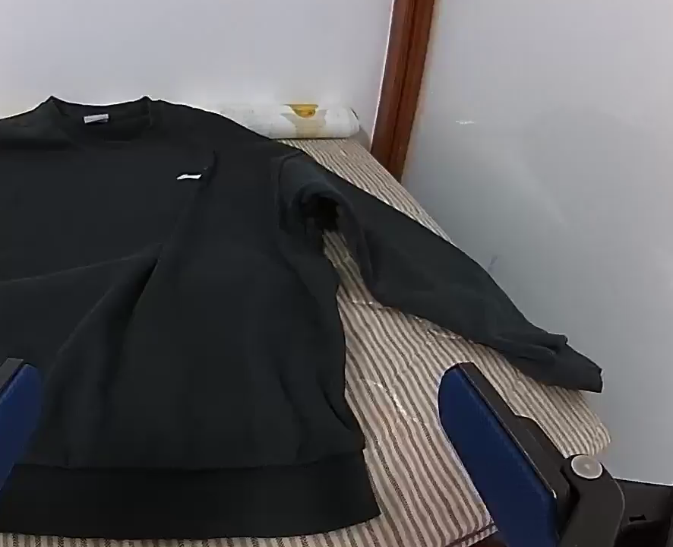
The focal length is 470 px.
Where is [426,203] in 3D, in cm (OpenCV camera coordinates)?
(16.1, -11.9, 80.9)

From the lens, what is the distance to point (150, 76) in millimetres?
612

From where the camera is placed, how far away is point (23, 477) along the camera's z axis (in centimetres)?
23.3

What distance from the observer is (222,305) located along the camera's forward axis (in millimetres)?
384

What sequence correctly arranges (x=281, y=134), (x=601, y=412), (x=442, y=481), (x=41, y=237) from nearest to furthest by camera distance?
(x=442, y=481), (x=41, y=237), (x=601, y=412), (x=281, y=134)

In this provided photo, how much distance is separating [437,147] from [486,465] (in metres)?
0.72

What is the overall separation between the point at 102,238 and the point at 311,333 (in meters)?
0.24

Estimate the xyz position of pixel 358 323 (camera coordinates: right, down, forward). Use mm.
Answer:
(21, 46, 434)

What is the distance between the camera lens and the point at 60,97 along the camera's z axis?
0.57 meters

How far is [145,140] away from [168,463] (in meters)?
0.48

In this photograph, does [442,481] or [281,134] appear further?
[281,134]

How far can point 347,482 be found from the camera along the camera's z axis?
0.30 m

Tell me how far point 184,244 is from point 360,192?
0.22m

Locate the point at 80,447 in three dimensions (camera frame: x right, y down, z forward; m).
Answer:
(-0.161, 0.120, 0.258)

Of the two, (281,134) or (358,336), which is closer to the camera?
(358,336)

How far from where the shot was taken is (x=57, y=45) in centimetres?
51.6

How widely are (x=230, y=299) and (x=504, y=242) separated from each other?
16.80 inches

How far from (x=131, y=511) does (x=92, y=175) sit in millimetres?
429

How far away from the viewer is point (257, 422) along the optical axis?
0.31 metres

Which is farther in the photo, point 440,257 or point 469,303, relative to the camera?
point 440,257

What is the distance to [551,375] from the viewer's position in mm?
408

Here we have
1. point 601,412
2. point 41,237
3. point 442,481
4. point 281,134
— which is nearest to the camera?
point 442,481

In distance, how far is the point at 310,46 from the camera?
0.69 m
